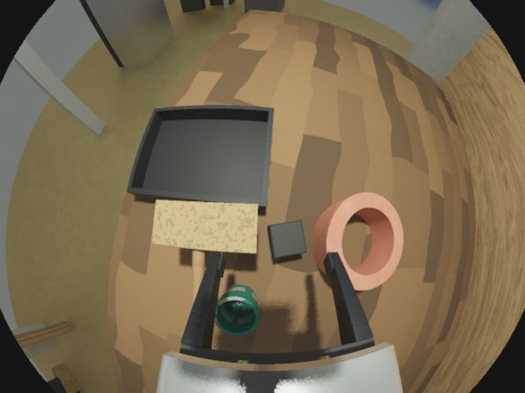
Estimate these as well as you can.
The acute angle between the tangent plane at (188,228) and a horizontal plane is 0 deg.
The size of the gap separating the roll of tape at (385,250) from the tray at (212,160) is 66 millimeters.
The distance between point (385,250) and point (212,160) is 252 millimeters.
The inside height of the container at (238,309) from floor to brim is 44 millimeters.
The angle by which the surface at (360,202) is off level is 0 deg.
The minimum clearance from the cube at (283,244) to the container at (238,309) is 47 millimeters.
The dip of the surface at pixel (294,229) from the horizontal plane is 0 deg.
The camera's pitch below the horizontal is 77 deg.
